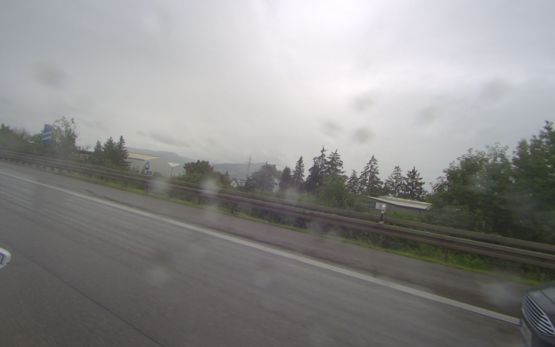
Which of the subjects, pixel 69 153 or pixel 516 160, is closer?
pixel 516 160

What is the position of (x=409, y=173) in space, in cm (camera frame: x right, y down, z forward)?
(3487, -193, 7591)

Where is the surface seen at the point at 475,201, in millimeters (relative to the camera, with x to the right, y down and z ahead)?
(9321, 908, 13548)

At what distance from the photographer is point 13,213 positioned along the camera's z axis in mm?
6429

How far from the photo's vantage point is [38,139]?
2424cm

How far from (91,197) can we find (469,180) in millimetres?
16637

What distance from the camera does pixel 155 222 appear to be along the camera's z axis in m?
7.69

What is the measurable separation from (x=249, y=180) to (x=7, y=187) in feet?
137

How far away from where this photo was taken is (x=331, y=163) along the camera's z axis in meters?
68.1

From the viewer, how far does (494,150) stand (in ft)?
45.3

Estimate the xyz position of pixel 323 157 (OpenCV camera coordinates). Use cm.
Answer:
(1080, -564, 6937)

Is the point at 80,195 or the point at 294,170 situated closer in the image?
the point at 80,195

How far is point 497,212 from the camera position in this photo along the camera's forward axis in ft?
44.8

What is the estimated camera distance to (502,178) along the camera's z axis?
12.3m

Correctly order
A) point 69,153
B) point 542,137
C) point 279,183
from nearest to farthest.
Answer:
point 542,137 < point 69,153 < point 279,183

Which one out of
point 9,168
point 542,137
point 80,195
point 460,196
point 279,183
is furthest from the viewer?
point 279,183

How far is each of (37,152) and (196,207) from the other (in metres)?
21.1

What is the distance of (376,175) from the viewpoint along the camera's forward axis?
73.5 m

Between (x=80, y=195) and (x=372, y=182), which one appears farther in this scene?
(x=372, y=182)

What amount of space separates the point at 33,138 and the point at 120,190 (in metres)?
16.1

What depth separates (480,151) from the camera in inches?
556

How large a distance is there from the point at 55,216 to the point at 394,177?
261ft

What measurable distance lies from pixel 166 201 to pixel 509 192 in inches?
575
